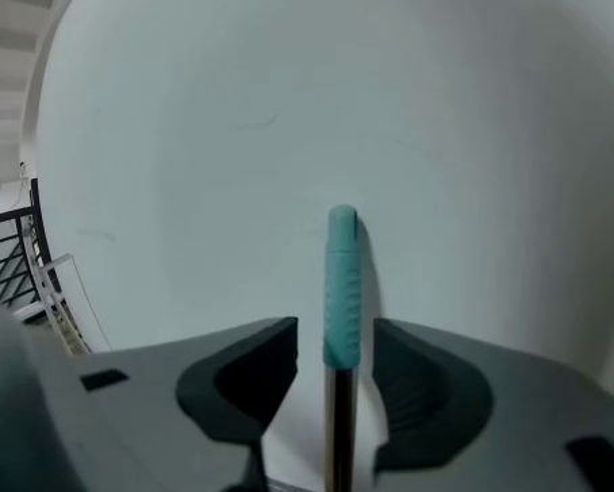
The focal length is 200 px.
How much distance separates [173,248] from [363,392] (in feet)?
0.73

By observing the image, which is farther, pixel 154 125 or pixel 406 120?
pixel 154 125

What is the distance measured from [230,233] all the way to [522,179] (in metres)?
0.21

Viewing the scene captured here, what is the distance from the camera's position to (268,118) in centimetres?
12.2

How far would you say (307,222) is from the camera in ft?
0.44

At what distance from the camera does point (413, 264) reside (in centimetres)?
11.9

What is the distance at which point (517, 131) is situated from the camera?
69 mm

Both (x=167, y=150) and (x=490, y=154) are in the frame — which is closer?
(x=490, y=154)

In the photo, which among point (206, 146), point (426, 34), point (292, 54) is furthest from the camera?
point (206, 146)

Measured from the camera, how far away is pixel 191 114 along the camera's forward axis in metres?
0.14

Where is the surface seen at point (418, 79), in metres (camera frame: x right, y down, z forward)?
(0.062, -0.095, 0.082)

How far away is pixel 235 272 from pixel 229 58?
0.17 metres

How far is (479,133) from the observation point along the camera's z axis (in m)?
0.08

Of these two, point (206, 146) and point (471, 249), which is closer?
point (471, 249)

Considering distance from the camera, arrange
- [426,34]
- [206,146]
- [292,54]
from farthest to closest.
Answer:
[206,146], [292,54], [426,34]

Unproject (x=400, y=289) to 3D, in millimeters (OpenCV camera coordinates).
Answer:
(61, 31, 126)

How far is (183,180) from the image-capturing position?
0.550ft

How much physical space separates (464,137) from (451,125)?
1.1cm

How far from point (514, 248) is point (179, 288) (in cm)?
30.3

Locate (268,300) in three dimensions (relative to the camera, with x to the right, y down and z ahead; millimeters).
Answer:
(-32, 45, 167)

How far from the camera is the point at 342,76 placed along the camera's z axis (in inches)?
3.81

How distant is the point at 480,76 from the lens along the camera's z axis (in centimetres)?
6.7

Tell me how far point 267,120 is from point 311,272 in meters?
0.11
